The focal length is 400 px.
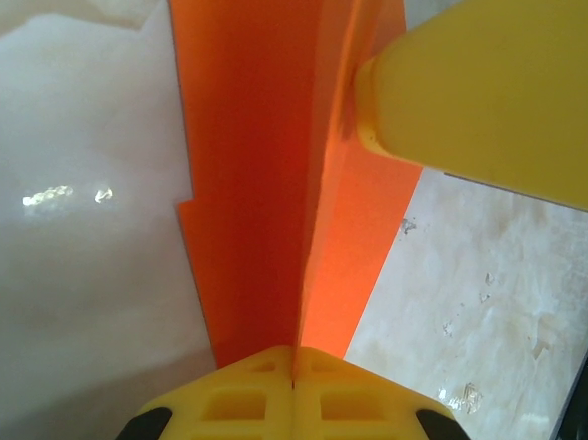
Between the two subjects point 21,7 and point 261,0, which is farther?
point 261,0

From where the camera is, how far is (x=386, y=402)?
0.065 meters

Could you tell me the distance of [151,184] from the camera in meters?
0.079

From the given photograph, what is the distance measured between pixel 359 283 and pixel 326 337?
0.021 m

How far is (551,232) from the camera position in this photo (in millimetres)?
266

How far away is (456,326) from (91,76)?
0.536ft

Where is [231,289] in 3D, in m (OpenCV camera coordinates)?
(-0.014, 0.016, 0.091)

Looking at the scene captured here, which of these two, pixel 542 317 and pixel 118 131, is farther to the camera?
pixel 542 317

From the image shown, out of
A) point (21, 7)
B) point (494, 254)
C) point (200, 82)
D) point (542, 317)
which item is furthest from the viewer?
point (542, 317)

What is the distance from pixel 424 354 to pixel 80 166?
13.6 cm

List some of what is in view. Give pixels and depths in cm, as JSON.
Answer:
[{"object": "paper", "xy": [247, 181], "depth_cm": 9.4}]

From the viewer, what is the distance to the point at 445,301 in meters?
0.164

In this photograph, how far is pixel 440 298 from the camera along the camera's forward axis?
0.528 ft

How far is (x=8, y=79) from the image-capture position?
0.063 meters

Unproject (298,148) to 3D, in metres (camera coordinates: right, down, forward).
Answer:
(0.001, -0.019, 0.105)

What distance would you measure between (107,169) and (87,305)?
0.083 feet

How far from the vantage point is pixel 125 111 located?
0.249 feet

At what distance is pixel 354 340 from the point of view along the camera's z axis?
124 mm
